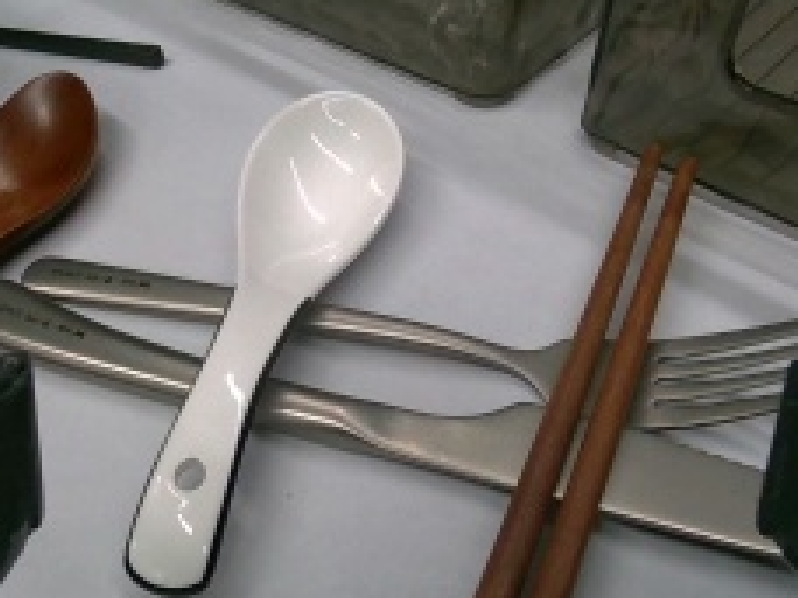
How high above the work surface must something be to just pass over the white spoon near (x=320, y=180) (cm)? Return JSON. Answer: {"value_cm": 2.0}
